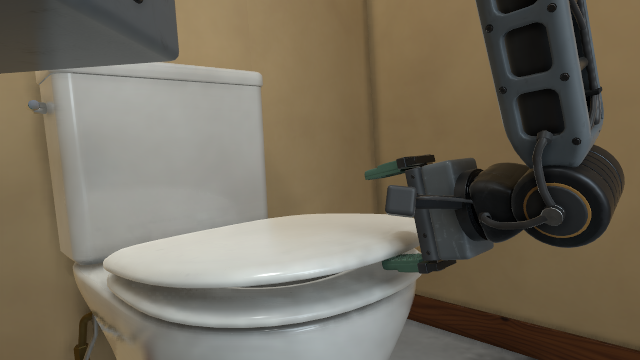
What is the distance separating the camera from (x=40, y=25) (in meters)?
0.15

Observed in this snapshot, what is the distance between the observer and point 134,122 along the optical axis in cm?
79.2

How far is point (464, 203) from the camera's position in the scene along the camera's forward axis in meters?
0.37

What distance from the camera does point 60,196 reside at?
2.520ft

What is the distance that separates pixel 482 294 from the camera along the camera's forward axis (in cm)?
131.9

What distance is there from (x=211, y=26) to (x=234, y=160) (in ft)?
1.39

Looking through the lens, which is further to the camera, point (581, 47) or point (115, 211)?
point (115, 211)

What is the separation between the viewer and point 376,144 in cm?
157.9

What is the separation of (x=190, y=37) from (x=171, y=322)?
825mm

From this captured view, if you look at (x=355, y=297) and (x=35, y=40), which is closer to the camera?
(x=35, y=40)

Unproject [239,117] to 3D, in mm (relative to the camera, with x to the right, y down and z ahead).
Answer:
(-186, -145, 950)

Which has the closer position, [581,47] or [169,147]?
[581,47]

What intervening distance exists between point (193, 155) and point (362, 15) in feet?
3.17

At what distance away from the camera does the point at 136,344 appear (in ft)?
1.77

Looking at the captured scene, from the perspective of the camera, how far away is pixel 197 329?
45.5 centimetres

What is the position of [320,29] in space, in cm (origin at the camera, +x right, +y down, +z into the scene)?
(0.2, -51.0, 139.0)

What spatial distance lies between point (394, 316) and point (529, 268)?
33.73 inches

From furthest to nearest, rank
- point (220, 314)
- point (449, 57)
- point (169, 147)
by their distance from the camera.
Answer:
point (449, 57), point (169, 147), point (220, 314)

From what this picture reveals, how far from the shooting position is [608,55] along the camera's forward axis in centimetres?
101.5

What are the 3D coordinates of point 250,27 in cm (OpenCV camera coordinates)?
(-20.4, -44.7, 120.2)

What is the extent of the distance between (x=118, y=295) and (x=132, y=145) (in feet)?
1.12

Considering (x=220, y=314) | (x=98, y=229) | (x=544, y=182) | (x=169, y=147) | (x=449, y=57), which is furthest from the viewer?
(x=449, y=57)

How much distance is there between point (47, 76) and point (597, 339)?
1.42 metres
